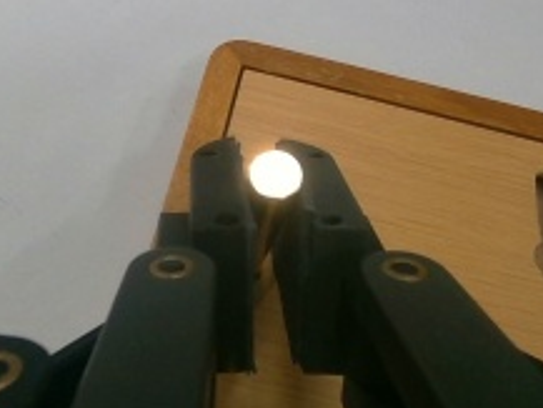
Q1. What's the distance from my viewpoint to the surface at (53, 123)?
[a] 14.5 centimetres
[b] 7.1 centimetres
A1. a

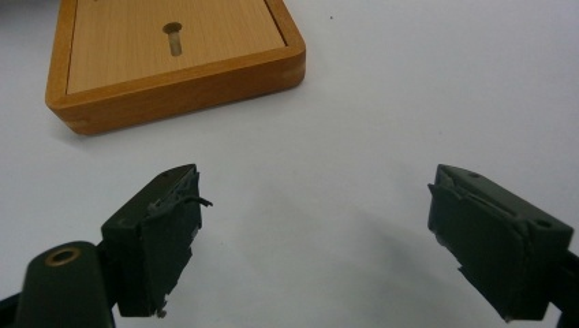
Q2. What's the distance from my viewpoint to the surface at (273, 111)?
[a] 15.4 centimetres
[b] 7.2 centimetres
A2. a

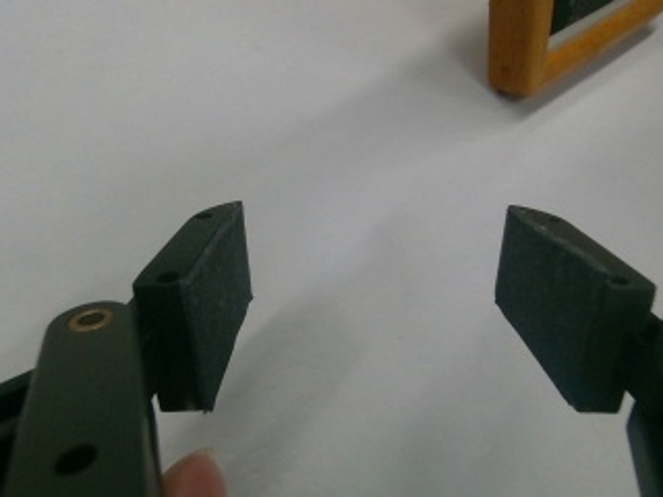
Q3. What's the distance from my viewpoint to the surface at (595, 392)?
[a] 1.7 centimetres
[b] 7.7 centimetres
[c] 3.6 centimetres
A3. b

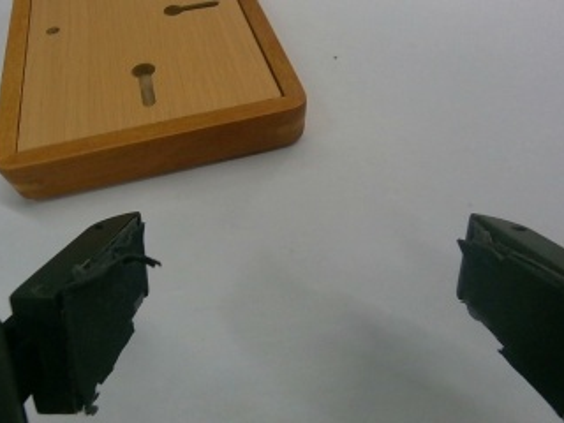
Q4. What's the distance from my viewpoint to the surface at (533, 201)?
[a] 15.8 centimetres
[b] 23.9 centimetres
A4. a

